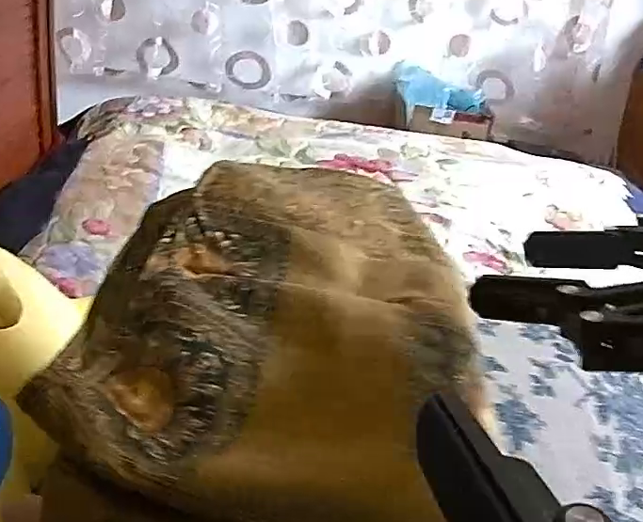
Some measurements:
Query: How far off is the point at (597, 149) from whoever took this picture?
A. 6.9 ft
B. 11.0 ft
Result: A
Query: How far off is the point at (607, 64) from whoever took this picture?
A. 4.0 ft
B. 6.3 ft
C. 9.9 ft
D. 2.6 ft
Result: B
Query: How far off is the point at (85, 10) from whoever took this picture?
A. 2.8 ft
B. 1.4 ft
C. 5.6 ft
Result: C
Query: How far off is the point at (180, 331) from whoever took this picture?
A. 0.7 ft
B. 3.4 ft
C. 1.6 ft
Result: A
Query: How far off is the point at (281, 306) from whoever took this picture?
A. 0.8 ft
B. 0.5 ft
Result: A
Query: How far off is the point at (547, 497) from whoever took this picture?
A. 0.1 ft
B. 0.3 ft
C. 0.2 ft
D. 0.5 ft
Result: B
